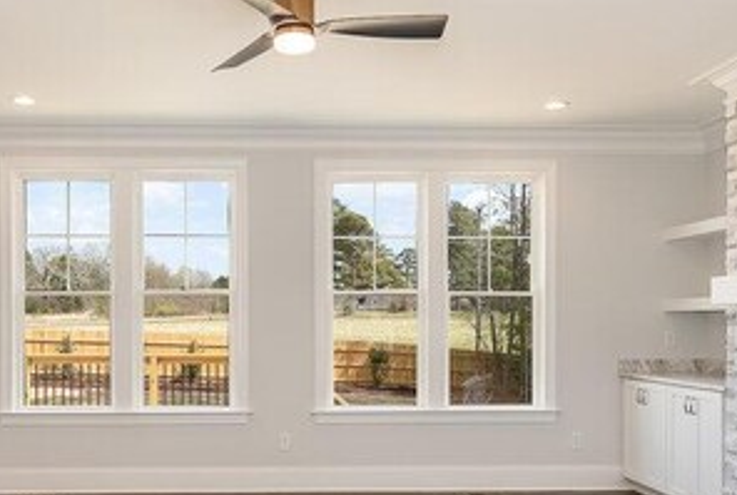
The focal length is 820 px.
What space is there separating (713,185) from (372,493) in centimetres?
345

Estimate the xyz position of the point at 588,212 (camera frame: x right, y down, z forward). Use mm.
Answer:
(1651, -241, 6467)

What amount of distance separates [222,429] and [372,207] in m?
2.04

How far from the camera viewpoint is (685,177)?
6574mm

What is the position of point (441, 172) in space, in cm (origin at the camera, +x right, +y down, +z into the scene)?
(54, -55, 645)

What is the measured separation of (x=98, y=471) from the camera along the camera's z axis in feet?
19.2

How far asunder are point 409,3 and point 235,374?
10.6 ft

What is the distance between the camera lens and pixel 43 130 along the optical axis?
19.7 ft

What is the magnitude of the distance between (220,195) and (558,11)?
3076mm

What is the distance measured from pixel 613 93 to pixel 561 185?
1.06m

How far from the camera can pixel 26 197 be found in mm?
6122

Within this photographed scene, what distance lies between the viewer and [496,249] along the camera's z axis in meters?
6.53

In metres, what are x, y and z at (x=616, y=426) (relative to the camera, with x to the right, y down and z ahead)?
(1.87, 1.38, 6.32)

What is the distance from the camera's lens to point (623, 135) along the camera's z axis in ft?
21.4

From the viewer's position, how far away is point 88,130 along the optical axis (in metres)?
6.03

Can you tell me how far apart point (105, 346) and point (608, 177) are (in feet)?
13.2

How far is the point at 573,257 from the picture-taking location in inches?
253

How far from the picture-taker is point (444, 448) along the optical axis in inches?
244
